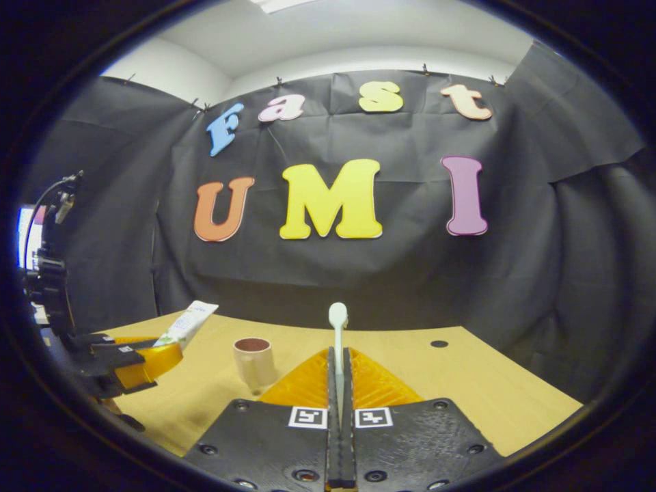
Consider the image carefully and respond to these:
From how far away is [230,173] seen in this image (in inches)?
35.59

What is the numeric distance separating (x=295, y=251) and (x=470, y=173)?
69.1 centimetres

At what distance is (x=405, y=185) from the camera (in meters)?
0.68

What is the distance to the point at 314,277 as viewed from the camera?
0.74 m

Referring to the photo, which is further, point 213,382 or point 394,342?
point 394,342

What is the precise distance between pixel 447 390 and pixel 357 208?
65.3 cm

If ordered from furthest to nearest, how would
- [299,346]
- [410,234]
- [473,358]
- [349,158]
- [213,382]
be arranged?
[349,158]
[410,234]
[299,346]
[473,358]
[213,382]

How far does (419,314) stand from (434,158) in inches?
24.73

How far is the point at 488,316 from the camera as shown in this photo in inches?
22.94

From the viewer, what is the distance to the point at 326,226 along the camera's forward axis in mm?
755

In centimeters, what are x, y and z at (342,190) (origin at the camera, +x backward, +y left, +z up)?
(-74.9, -4.7, 21.9)

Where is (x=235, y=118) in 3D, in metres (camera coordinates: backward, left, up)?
(-0.947, 0.527, 0.801)

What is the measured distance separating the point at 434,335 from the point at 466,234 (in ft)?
1.28

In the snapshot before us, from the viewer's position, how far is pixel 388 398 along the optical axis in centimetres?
7.4

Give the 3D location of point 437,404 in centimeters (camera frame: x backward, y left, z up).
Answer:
(-5.7, -4.3, -7.2)

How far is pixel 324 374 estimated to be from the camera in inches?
4.04

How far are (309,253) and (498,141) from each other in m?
0.91

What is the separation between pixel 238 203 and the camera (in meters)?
0.86

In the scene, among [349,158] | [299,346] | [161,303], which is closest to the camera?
[299,346]

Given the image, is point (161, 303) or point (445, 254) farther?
point (161, 303)

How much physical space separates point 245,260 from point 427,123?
95.0 centimetres

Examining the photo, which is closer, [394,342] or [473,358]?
[473,358]

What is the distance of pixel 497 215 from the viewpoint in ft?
1.89
